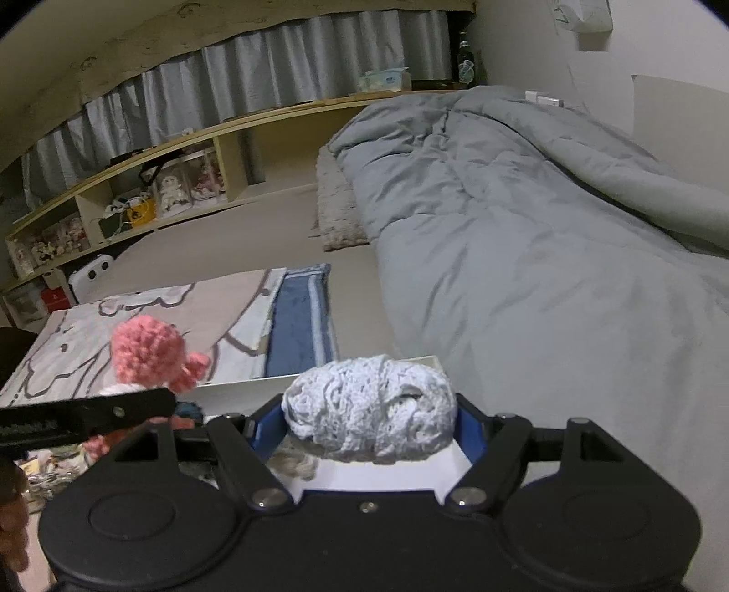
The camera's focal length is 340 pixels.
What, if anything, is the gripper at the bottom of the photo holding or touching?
It is holding a bunched-up white item with a textured, knitted look between its two blue-tipped jaws.
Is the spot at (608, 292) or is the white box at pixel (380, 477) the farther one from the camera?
the white box at pixel (380, 477)
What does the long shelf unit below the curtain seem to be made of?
It seems to be made of light-coloured wood.
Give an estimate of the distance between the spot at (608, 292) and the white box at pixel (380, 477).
26.3 centimeters
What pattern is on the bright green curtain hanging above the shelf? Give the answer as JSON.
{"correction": "The curtain above the shelf is grey, not bright green.", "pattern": "none plainly visible"}
